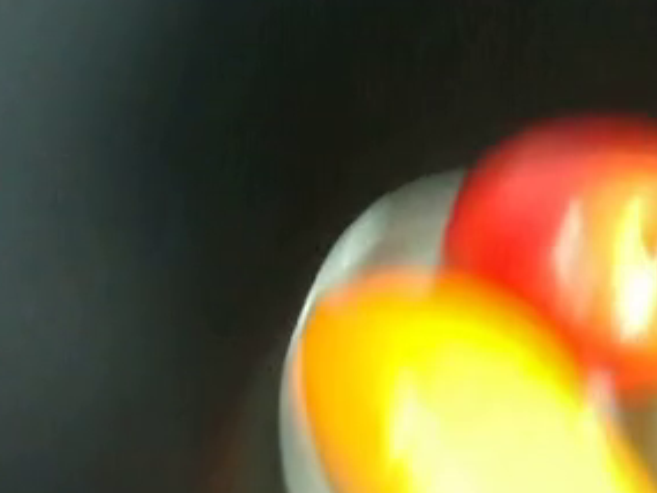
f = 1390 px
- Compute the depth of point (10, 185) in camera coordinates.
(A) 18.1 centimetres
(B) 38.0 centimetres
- (B)
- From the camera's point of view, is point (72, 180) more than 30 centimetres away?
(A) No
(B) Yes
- (B)
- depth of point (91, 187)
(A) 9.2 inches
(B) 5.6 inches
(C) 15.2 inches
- (C)
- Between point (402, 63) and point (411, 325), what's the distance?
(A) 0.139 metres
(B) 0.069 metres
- (A)
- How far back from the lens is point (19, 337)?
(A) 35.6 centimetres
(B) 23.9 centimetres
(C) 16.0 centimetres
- (A)
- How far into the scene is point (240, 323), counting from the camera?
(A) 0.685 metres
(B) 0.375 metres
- (B)
